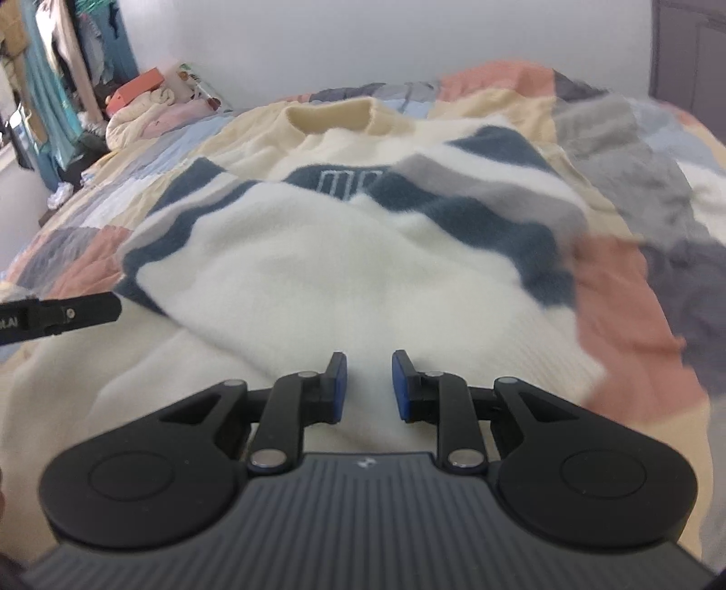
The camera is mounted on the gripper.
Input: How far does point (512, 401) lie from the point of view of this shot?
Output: 7.6 centimeters
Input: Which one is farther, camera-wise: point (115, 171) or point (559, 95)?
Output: point (115, 171)
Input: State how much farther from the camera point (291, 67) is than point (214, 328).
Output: 130.7 centimeters
